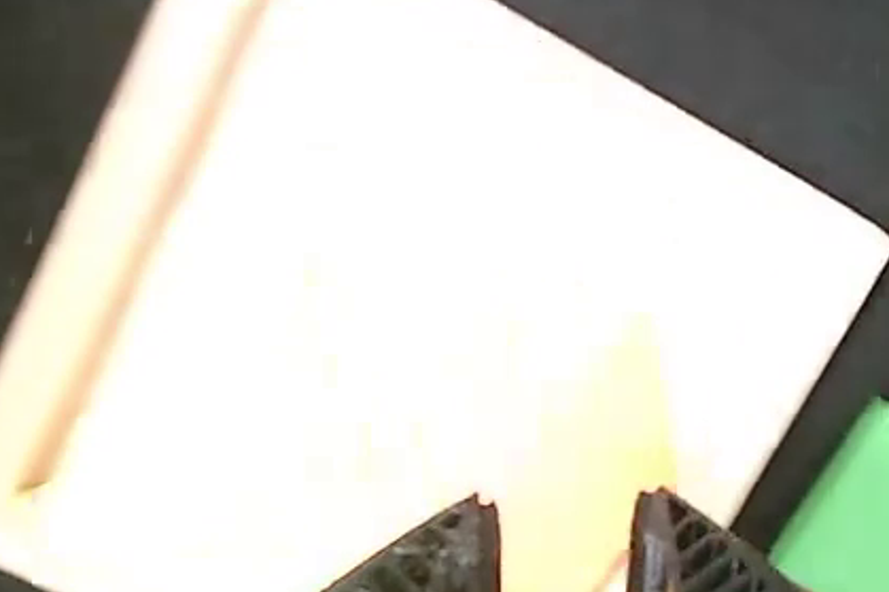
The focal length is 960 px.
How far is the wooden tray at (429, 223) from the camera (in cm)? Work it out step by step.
Physical span ≈ 12.5 cm
Edges: (72, 191), (729, 519)
Apparent span = sqrt((729 - 72)^2 + (519 - 191)^2) = 734 px
Depth = focal length * physical span / apparent span = 960 * 12.5 / 734 = 16.3 cm
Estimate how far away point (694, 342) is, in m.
0.172
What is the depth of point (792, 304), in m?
0.170
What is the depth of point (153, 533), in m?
0.170
